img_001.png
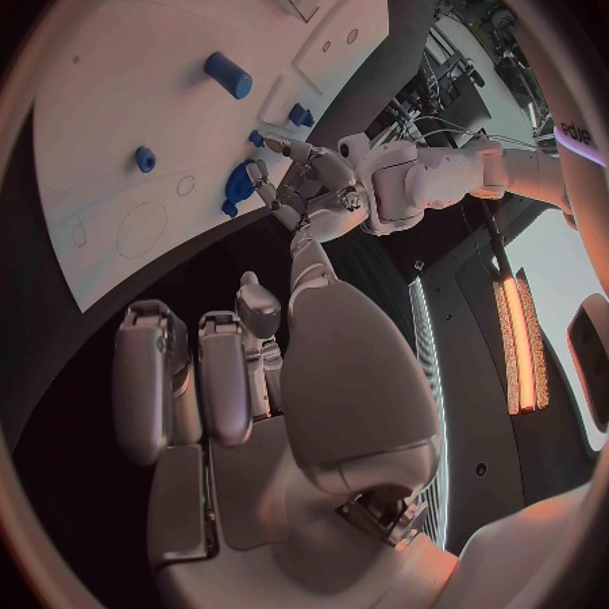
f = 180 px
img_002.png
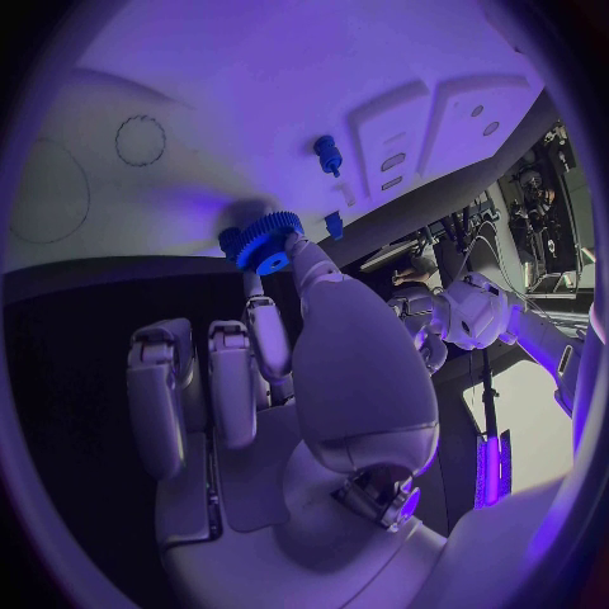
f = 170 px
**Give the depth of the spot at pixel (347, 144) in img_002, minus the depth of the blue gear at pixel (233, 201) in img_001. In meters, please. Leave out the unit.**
-0.15

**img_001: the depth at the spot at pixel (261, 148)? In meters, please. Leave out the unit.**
0.23

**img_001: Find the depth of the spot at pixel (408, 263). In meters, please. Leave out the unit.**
2.48

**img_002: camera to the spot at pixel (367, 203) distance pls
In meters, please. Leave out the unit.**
0.19

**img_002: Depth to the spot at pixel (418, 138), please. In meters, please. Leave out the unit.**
0.09

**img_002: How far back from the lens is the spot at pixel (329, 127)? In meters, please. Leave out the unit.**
0.08

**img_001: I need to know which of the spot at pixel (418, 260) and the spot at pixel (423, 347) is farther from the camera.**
spot at pixel (418, 260)

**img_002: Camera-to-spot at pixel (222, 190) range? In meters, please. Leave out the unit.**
0.10

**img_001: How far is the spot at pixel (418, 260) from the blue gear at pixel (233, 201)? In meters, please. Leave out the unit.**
2.89

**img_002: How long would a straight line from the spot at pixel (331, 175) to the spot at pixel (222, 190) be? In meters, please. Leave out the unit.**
0.09

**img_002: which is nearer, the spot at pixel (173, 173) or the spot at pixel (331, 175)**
spot at pixel (173, 173)

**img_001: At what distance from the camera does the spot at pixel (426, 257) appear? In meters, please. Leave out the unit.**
2.40

